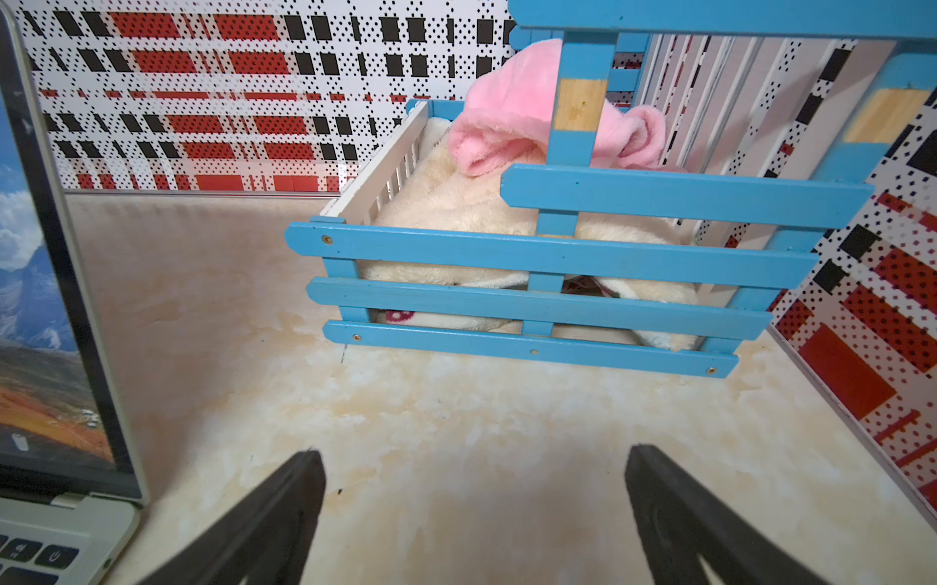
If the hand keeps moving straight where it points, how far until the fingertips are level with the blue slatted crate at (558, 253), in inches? Roughly 4.6 inches.
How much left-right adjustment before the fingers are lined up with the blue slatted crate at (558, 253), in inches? Around 1.9 inches right.
